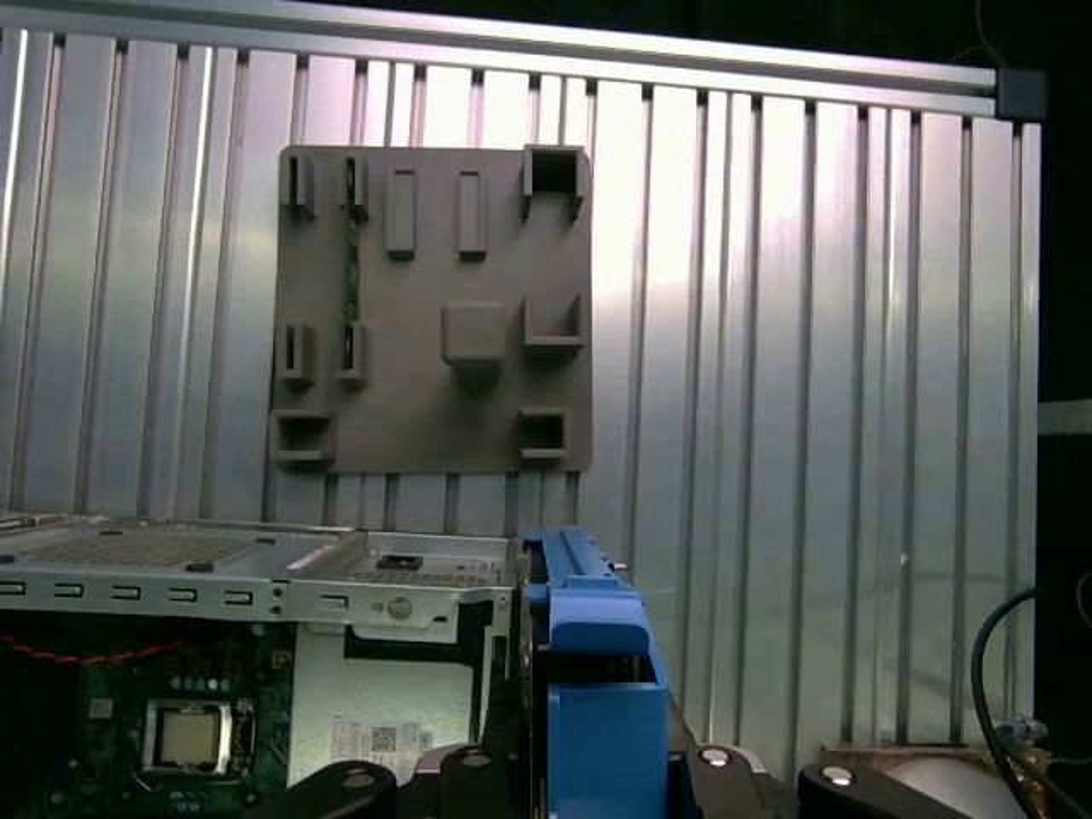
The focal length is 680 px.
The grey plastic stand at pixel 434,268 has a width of 8.0 in.
